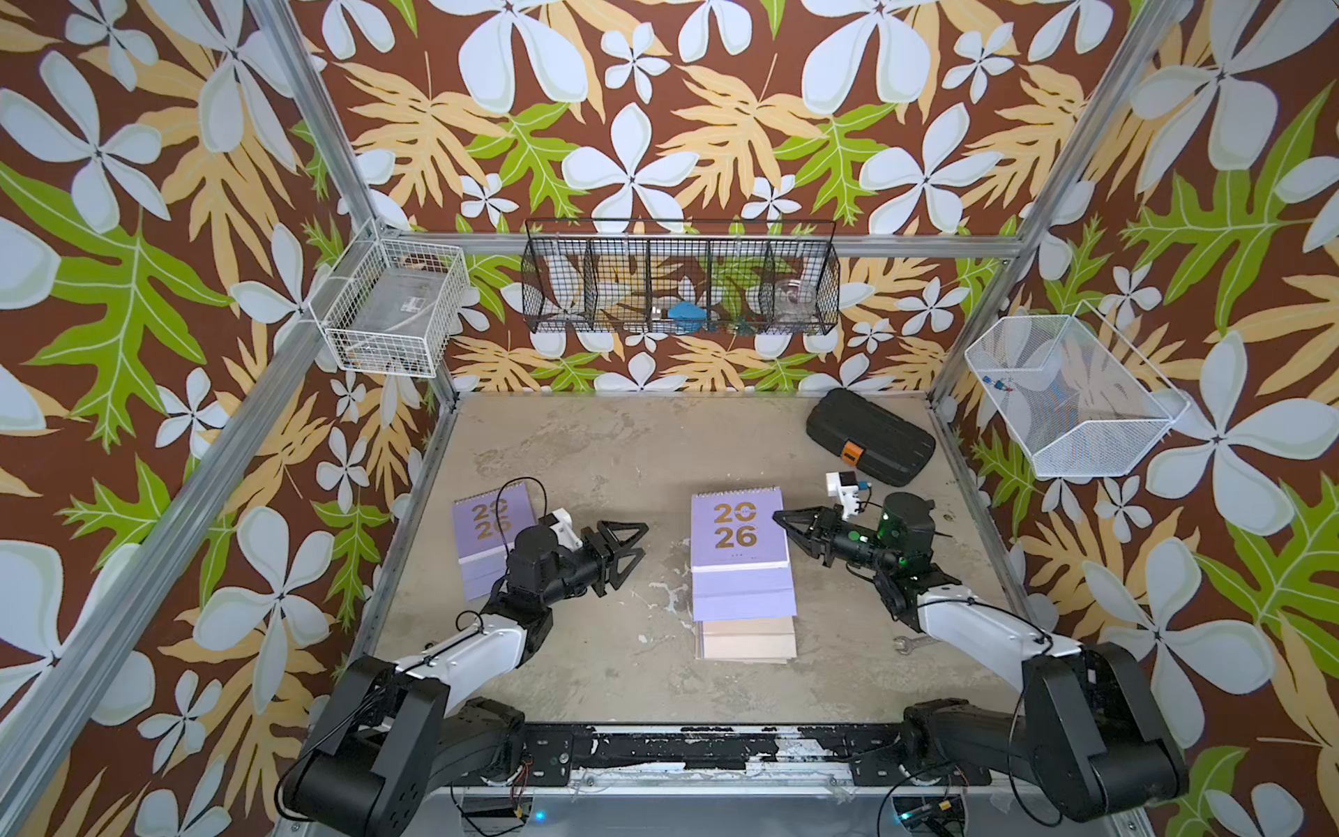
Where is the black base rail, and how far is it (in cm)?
(874, 755), 75.6 cm
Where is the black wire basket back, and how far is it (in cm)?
(592, 276), 98.8 cm
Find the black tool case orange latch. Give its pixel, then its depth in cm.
(888, 447), 106.1 cm
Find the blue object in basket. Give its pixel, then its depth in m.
(689, 318), 0.956 m
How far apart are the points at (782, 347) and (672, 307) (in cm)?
30.4
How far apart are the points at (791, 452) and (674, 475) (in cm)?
26.6
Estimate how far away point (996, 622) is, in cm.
53.5
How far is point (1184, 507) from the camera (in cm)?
65.7
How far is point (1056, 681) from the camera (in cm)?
43.8
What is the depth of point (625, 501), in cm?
105.7
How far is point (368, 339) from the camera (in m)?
0.774
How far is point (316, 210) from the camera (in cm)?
80.8
